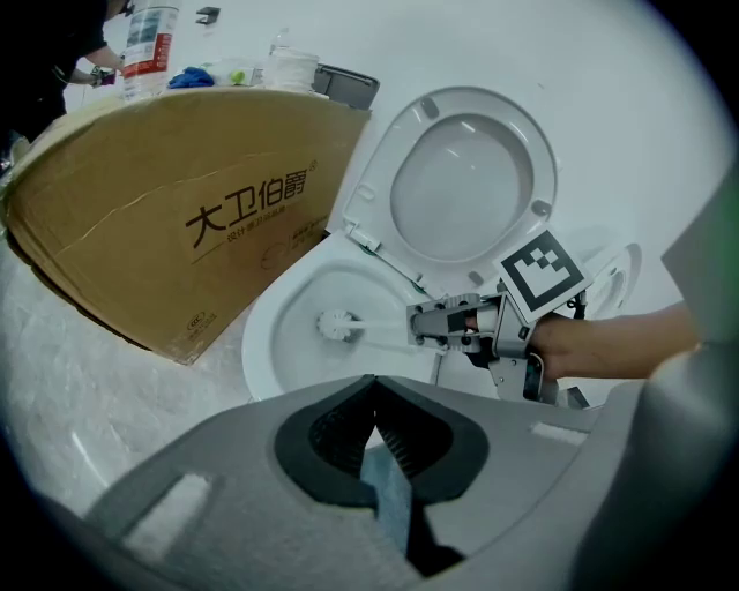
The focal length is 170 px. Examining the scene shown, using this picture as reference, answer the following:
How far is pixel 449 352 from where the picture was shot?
80.4 centimetres

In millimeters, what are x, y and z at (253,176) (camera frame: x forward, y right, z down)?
(275, -239, -239)

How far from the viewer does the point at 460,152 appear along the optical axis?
0.240 metres

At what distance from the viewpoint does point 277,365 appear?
255 mm

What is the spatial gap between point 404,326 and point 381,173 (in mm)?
358

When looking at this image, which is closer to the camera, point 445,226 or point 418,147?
point 418,147

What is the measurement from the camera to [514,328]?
118 millimetres

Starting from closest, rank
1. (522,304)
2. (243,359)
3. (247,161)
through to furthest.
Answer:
(522,304)
(243,359)
(247,161)

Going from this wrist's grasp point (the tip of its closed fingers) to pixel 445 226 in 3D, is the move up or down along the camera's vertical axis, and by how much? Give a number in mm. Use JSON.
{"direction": "up", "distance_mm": 189}

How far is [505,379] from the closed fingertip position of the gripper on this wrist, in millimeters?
128

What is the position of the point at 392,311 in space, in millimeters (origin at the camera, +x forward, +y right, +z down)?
(475, 58, 50)

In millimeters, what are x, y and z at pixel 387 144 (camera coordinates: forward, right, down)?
(260, 30, -271)

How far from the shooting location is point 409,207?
329mm

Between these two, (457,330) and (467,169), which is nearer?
(457,330)

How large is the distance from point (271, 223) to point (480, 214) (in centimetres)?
51.5

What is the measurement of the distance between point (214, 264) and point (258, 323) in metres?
0.231

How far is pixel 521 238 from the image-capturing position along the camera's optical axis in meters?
0.268

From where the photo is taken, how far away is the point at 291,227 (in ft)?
1.775

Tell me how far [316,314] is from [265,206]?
0.305 m

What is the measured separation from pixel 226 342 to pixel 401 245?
640 mm

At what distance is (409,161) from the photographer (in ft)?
0.897

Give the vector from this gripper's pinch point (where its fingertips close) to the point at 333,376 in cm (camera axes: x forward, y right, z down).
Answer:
(30.6, -10.5, 16.2)

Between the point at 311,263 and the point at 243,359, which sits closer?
the point at 243,359

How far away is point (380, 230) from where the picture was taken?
37.8cm

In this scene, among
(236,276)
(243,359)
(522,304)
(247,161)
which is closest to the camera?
(522,304)

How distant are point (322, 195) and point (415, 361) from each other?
2.029 feet

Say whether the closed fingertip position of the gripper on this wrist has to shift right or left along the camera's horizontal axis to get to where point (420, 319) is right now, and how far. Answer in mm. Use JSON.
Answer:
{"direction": "right", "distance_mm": 57}
